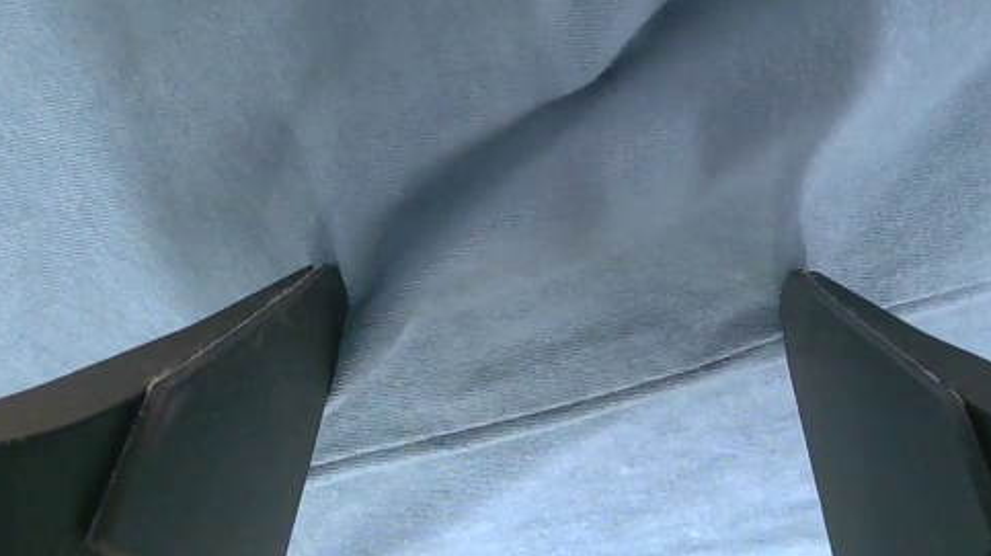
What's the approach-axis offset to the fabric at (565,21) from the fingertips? around 2.4 cm
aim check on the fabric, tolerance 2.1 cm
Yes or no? no
